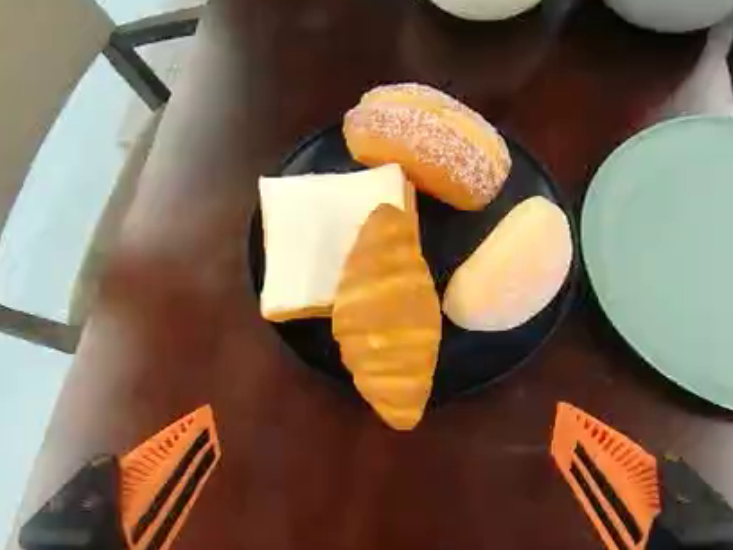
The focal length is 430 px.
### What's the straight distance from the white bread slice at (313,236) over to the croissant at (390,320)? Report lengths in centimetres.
10.1 centimetres

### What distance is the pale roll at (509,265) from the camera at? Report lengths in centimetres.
28.8 centimetres

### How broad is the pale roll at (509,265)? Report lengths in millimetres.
62 millimetres

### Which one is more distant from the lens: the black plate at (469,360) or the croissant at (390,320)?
the black plate

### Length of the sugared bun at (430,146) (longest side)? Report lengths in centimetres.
13.0 centimetres

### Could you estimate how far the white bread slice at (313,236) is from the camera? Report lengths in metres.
0.313 metres

